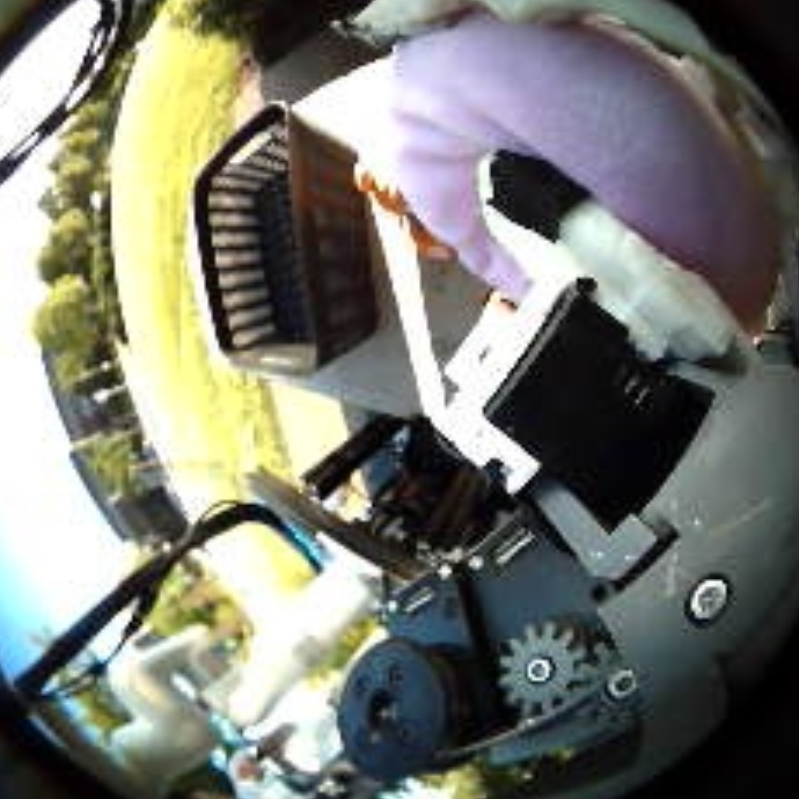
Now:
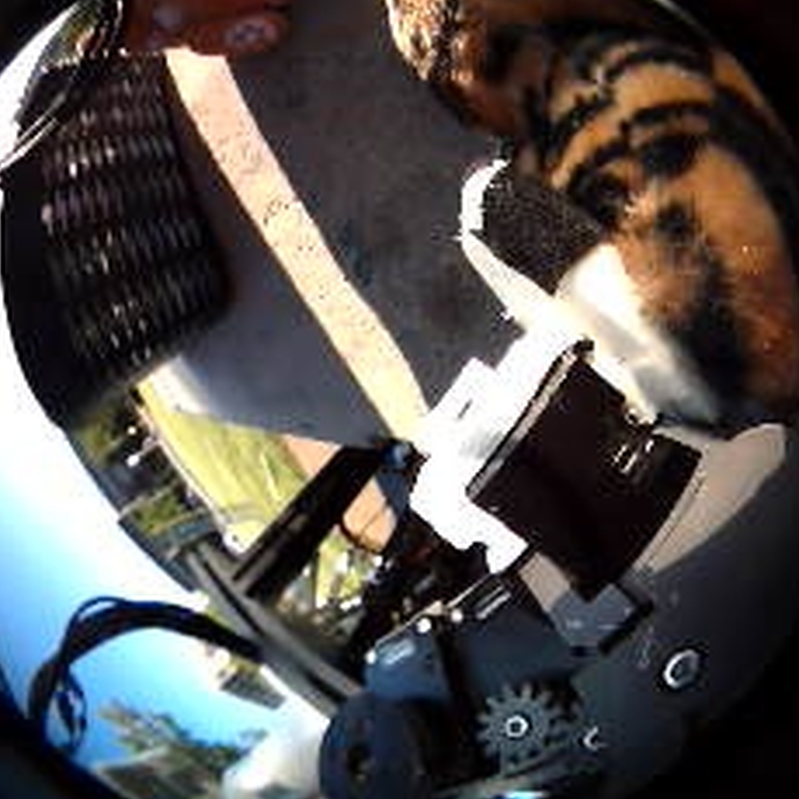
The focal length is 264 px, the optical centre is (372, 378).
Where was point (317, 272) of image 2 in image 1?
[417, 345]
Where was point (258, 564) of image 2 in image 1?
[319, 472]
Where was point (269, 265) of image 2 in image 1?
[395, 332]
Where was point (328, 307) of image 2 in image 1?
[415, 358]
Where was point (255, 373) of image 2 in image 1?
[353, 368]
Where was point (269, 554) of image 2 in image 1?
[326, 468]
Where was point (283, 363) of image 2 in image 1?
[377, 369]
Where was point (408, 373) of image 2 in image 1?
[436, 389]
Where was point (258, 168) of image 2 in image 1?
[409, 298]
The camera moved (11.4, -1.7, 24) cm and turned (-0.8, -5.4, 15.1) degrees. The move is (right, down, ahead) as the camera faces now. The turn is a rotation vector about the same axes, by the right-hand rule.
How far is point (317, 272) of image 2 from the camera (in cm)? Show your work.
Same point in image 1: (417, 345)
Lens distortion: small
Corrected for the turn = (417, 345) rotated by (0.8, 5.4, -15.1) degrees = (432, 326)
Parallax in x = 432 - 317 = 115 px
Pixels from centre = 432 - 372 = 60 px
Depth = (focal length * move right - pixels from centre * move ahead) / parallax = (264 * 11.4 - 60 * 24) / 115 = (3009.6 - 1440) / 115 = 1569.6 / 115 = 13.6 cm
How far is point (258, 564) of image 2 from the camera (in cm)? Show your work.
Same point in image 1: (319, 472)
Lens distortion: too large to triangulate
Depth by eye ~ 22.7 cm
